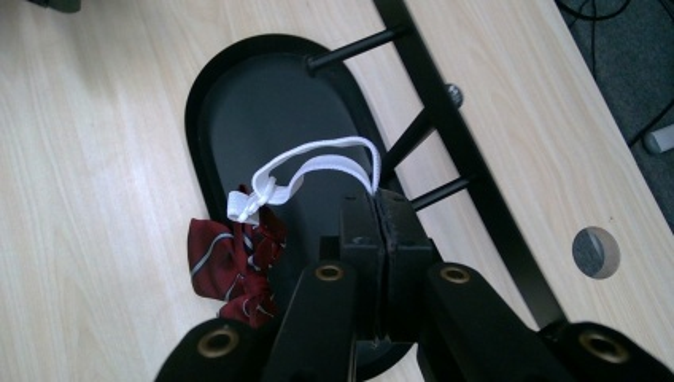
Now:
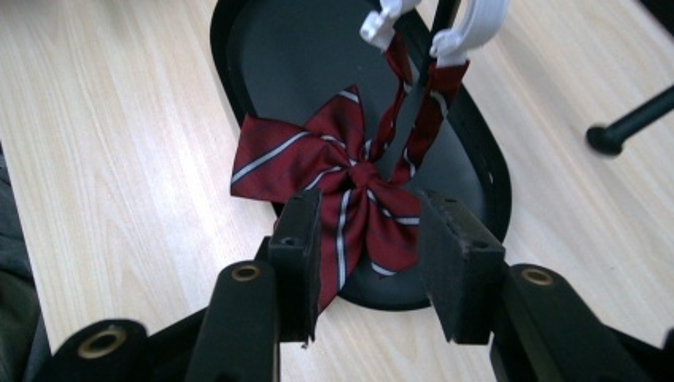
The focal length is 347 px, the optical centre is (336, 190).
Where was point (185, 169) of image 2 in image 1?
[149, 234]
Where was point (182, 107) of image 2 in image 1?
[149, 171]
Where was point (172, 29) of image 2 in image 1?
[144, 89]
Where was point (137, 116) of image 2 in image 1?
[102, 175]
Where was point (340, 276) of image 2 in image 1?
hidden
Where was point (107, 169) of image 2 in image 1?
[68, 226]
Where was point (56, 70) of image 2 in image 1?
[14, 115]
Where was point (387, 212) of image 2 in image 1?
hidden
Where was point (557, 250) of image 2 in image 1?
hidden
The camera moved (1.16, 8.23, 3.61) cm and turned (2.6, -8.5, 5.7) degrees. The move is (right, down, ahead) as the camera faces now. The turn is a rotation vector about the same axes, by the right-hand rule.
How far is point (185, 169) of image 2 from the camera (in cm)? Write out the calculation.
Match in image 1: (149, 234)
Lens distortion: small
With the camera's turn undone = (149, 234) rotated by (-2.6, 8.5, -5.7) degrees = (215, 262)
Shift in y = 262 - 169 = 93 px
Pixels from centre = 262 - 190 = 72 px
Depth = (focal length * move down - pixels from centre * move ahead) / shift = (347 * 8.23 - 72 * 3.61) / 93 = (2855.81 - 259.92) / 93 = 2595.89 / 93 = 27.9 cm
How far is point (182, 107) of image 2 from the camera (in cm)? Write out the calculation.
Match in image 1: (149, 171)
Lens distortion: small
With the camera's turn undone = (149, 171) rotated by (-2.6, 8.5, -5.7) degrees = (211, 202)
Shift in y = 202 - 107 = 95 px
Pixels from centre = 202 - 190 = 12 px
Depth = (focal length * move down - pixels from centre * move ahead) / shift = (347 * 8.23 - 12 * 3.61) / 95 = (2855.81 - 43.32) / 95 = 2812.49 / 95 = 29.6 cm
